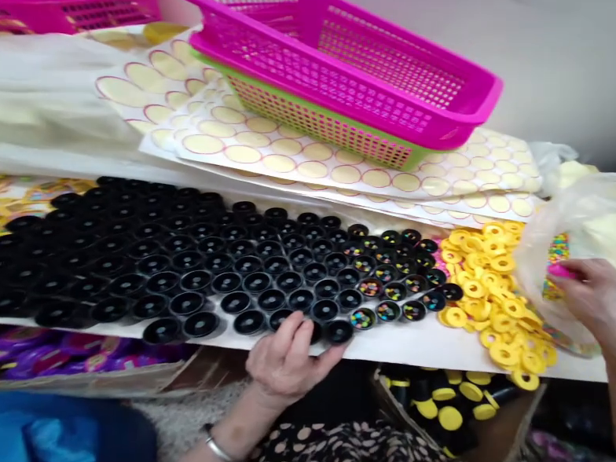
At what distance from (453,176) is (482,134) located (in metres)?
0.17

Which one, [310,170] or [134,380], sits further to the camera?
[134,380]

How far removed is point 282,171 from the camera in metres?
0.33

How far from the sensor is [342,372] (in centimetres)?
38.5

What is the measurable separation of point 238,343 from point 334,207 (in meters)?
0.24

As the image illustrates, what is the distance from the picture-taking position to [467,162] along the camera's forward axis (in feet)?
1.17

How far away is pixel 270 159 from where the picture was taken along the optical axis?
1.127ft

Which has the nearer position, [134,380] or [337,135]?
[337,135]

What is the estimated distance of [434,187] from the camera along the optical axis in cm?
32.3

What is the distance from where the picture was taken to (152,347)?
454mm

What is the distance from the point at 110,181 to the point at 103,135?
78mm

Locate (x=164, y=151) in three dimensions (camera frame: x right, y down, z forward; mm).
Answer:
(-157, -122, 334)

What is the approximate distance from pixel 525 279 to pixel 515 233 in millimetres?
94

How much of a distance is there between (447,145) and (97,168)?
0.47 meters

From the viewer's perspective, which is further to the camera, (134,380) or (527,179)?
(134,380)

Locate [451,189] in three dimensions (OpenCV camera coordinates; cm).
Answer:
(20.2, -7.9, 31.8)

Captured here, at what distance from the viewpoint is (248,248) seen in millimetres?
351

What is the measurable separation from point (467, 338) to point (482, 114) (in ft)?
1.17

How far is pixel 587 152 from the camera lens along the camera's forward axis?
54.8cm

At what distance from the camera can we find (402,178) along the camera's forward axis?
1.089ft

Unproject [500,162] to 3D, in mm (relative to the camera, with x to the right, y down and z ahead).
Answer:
(319, -154, 352)
